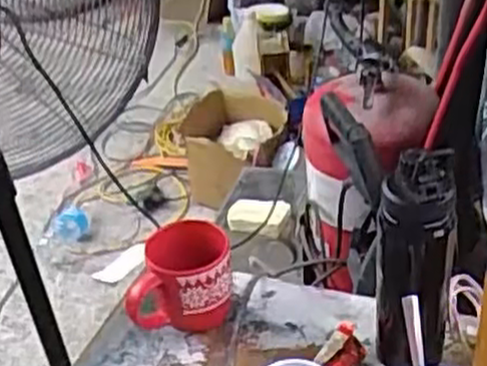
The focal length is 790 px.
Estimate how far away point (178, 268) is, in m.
0.852
